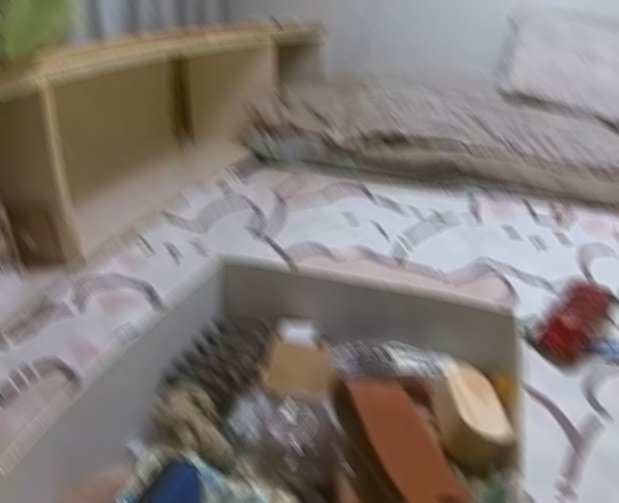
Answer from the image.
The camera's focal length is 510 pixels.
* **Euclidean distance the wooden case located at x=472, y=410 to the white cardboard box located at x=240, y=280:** 9 in.
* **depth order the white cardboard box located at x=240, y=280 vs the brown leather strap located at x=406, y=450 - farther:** The white cardboard box.
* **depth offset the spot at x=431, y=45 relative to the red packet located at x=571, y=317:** 33 in.
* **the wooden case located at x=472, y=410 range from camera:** 11 in.
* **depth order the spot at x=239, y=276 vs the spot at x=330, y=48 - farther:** The spot at x=330, y=48.
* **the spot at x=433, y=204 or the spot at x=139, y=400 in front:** The spot at x=139, y=400.
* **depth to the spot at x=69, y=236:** 24 in.
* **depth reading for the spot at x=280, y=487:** 10 in.
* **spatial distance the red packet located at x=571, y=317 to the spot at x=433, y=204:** 17 in.
